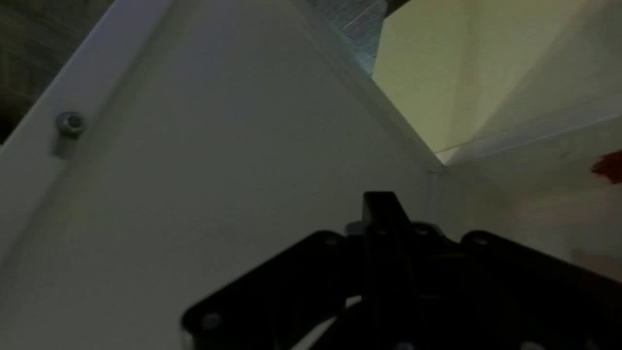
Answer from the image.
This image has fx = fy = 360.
**Question:** How much distance separates the camera from point (428, 298)?
Options: 5.2 centimetres | 2.7 centimetres | 9.7 centimetres
**Answer:** 9.7 centimetres

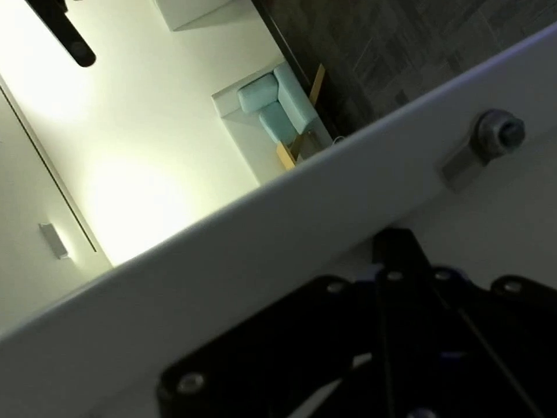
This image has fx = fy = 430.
**Question:** How much distance separates the camera from the raised edge lip at (266, 233)?
Options: 15.5 centimetres | 11.0 centimetres
**Answer:** 15.5 centimetres

